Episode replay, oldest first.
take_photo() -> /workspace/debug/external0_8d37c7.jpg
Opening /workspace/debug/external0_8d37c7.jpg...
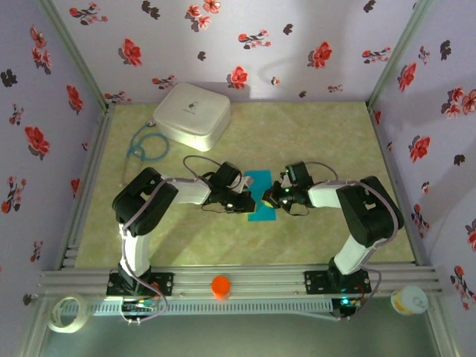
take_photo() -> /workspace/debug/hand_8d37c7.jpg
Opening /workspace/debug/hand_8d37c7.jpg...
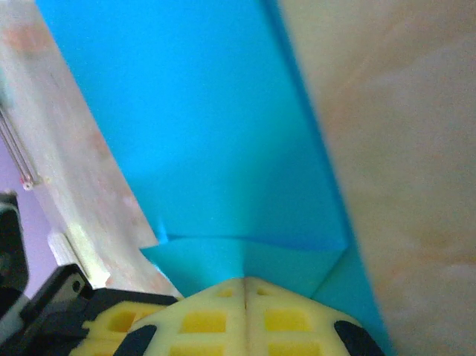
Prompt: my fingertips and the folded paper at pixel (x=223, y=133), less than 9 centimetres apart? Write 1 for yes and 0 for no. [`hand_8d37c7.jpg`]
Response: 1

